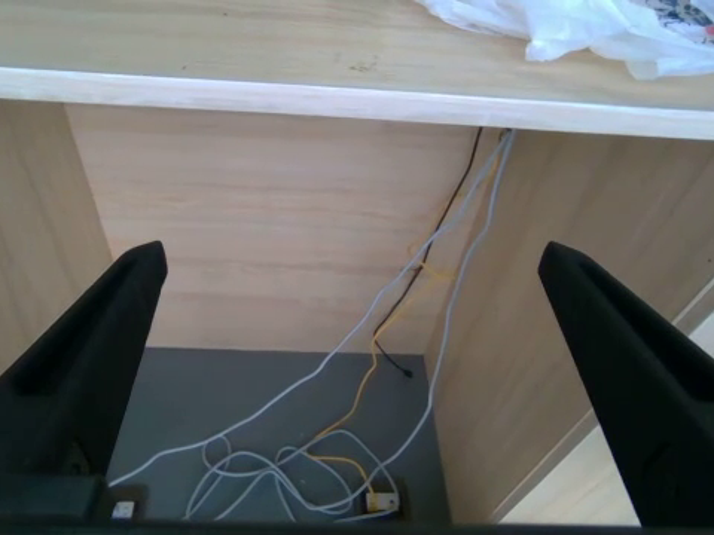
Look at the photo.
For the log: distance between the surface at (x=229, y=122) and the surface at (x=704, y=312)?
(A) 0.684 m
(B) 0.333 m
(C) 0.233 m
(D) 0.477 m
A
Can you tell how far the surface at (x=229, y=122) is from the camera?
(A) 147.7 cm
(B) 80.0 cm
B
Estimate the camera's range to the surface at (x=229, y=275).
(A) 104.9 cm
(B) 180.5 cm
A
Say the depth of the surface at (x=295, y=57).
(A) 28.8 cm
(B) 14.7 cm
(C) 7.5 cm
A
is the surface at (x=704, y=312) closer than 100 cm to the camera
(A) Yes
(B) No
A
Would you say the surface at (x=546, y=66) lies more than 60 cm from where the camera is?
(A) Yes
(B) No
B
